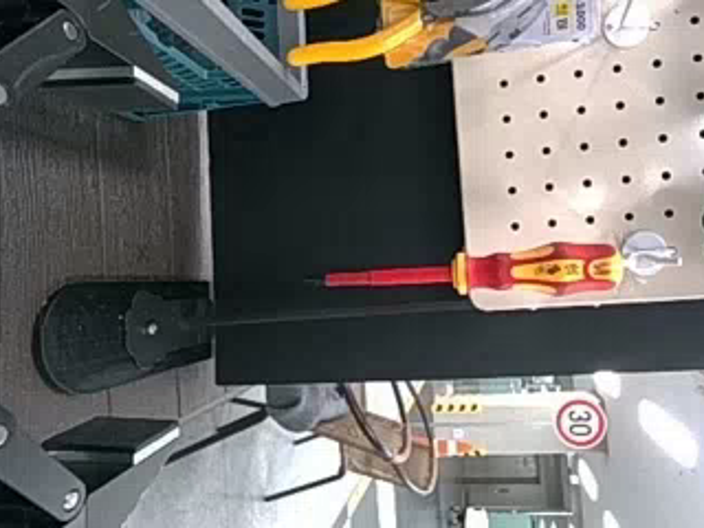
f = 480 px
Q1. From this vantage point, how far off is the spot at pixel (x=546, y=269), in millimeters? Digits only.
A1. 303

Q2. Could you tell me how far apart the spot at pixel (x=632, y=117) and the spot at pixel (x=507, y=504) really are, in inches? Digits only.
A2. 243.5

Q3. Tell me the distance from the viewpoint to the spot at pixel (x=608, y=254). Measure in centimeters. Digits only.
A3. 29.9

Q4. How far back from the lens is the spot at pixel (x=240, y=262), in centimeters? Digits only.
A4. 54.4

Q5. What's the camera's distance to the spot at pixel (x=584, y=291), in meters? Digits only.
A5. 0.311

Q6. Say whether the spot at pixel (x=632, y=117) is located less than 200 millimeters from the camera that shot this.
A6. No

